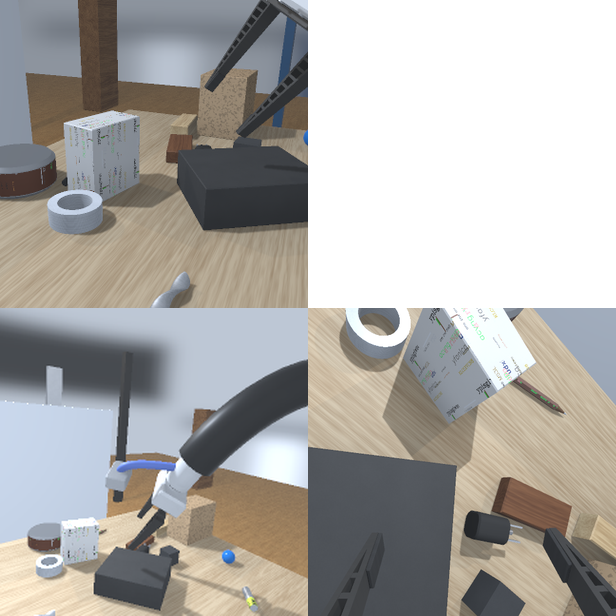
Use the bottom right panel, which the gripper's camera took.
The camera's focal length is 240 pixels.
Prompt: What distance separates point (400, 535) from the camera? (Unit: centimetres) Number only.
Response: 15.3

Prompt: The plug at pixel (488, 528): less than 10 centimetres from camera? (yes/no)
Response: no

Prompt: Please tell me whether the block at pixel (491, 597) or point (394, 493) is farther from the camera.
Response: block at pixel (491, 597)

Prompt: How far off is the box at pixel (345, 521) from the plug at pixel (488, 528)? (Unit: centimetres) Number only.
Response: 11.0

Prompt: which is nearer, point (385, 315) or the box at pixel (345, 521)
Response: box at pixel (345, 521)

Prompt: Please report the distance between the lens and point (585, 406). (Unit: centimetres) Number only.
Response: 30.2

